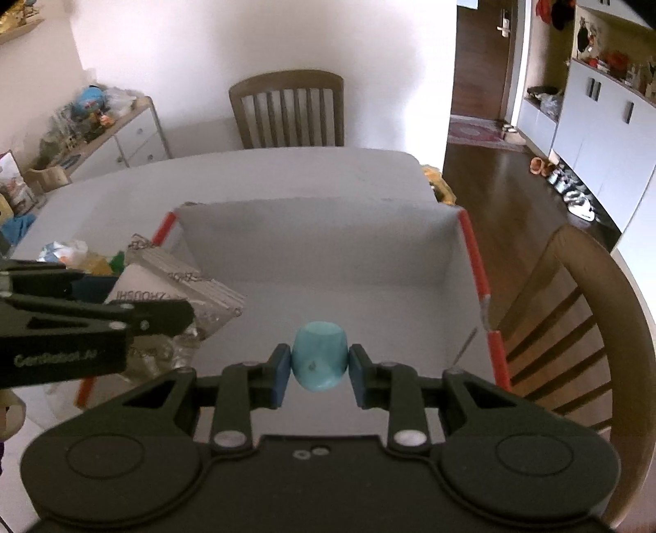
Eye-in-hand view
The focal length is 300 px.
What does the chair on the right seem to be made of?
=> It seems to be made of wood.
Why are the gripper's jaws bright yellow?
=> They aren't; they're black.
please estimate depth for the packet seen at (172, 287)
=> Roughly 16.1 centimetres.
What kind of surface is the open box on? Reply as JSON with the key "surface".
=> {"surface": "white table"}
